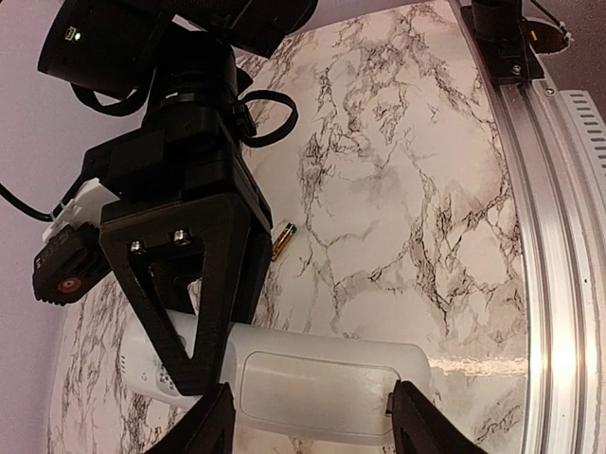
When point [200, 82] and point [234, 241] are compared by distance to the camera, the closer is point [234, 241].
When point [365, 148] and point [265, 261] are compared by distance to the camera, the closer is point [265, 261].
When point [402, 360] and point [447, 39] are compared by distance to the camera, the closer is point [402, 360].
